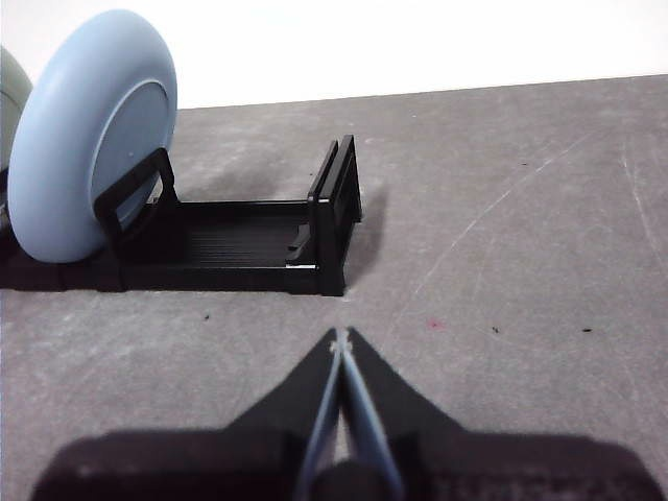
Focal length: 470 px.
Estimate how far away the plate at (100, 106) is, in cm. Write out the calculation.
Physical span: about 17.4 cm
Edge pixels: (17, 240), (157, 32)
Span in the image = sqrt((157 - 17)^2 + (240 - 32)^2) = 251 px
Depth = focal length * physical span / span in the image = 470 * 17.4 / 251 = 32.6 cm
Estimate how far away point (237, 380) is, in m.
0.284
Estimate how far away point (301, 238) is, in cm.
37.7
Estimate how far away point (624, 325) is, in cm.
28.5
